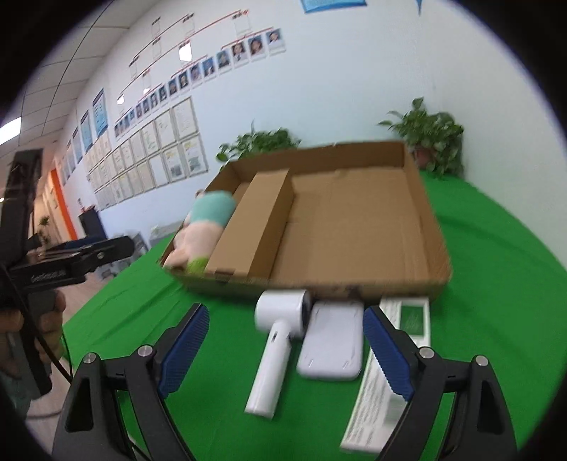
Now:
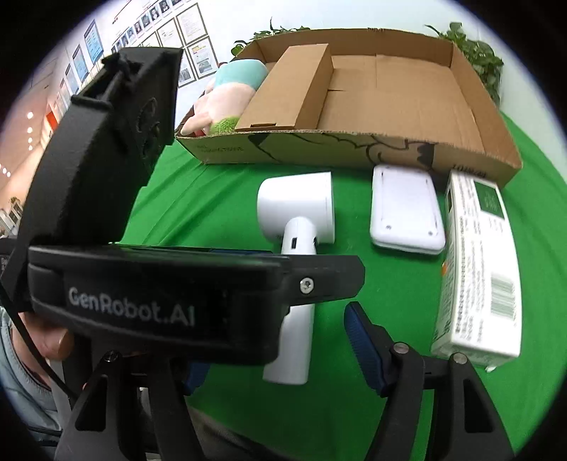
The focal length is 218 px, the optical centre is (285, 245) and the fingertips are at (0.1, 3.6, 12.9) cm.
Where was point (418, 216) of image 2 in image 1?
[338, 349]
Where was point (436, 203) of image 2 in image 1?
[360, 333]
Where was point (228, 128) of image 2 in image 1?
[199, 268]
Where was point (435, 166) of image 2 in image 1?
[365, 298]
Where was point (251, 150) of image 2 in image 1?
[218, 287]
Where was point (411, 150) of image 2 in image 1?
[340, 291]
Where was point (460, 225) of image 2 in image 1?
[371, 354]
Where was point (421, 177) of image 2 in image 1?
[351, 310]
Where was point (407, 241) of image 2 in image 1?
[323, 373]
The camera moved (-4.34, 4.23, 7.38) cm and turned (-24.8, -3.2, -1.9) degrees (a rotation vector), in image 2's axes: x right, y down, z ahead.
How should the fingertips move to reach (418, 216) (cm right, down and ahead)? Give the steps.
Same point in image 1: (338, 349)
Lens distortion: too large to triangulate
Estimated depth ≈ 16.0 cm
Right of the camera ≈ 11.4 cm
Down from the camera ≈ -2.4 cm
Offset = (right, down, depth) - fingertips = (11.4, -2.4, 16.0) - (0.1, 3.6, 12.9) = (11.3, -6.0, 3.1) cm
Would the fingertips close on that exact spot? no
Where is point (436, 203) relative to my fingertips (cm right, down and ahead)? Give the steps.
Same point in image 1: (360, 333)
Lens distortion: too large to triangulate
Estimated depth ≈ 16.0 cm
Right of the camera ≈ 13.7 cm
Down from the camera ≈ -3.9 cm
Offset = (right, down, depth) - fingertips = (13.7, -3.9, 16.0) - (0.1, 3.6, 12.9) = (13.6, -7.5, 3.1) cm
Would the fingertips close on that exact spot? no
